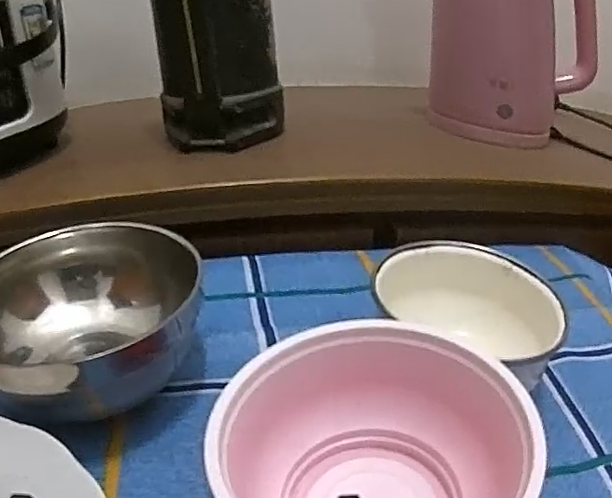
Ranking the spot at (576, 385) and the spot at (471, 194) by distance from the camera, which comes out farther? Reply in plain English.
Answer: The spot at (471, 194) is deeper.
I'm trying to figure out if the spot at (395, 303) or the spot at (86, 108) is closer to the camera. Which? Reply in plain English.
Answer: The nearer one is the spot at (395, 303).
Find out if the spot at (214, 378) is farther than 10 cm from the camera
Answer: Yes.
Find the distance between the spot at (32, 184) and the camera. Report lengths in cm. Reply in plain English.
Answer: Depth: 40.2 cm.
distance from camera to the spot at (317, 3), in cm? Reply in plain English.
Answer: It's 69.9 cm away.
